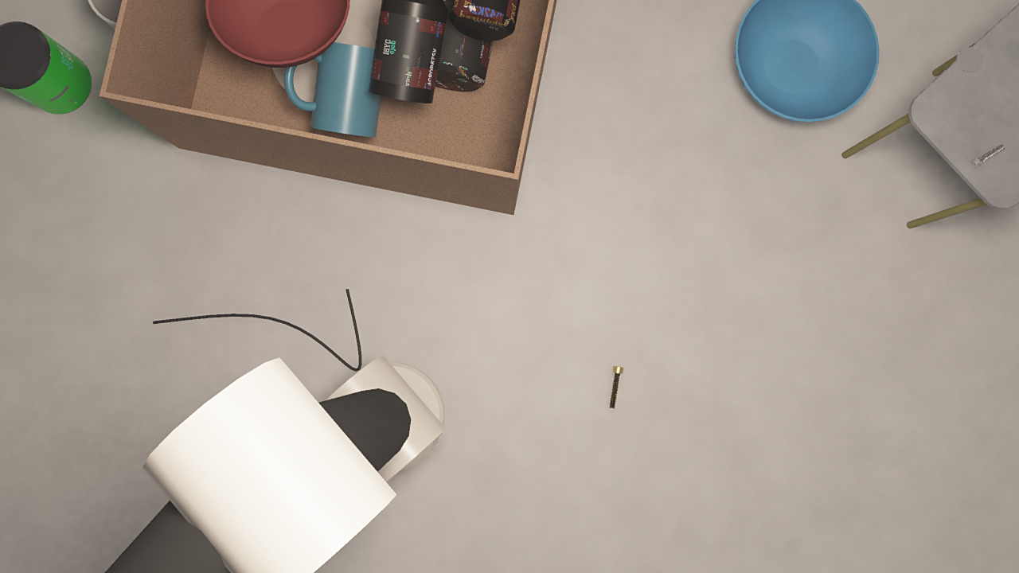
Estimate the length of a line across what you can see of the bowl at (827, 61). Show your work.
Actual span ~ 15.7 cm
Endpoints: (735, 61), (878, 61)
Span in the image = 878 - 735 = 143 px
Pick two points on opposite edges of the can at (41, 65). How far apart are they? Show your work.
Actual span ~ 7.2 cm
Endpoints: (23, 99), (55, 41)
Span in the image = sqrt((55 - 23)**2 + (99 - 41)**2) = 66 px
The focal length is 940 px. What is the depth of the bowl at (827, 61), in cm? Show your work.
Distance = focal length * actual span / span in the image = 940 * 15.7 / 143 = 103.2 cm
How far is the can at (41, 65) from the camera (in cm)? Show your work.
Distance = focal length * actual span / span in the image = 940 * 7.2 / 66 = 102.5 cm
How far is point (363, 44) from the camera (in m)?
1.102
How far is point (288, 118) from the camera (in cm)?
109.8
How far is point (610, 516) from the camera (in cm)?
107.1
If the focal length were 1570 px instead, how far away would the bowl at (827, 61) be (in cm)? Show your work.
Distance = focal length * actual span / span in the image = 1570 * 15.7 / 143 = 172.4 cm
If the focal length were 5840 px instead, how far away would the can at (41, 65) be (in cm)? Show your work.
Distance = focal length * actual span / span in the image = 5840 * 7.2 / 66 = 637.1 cm
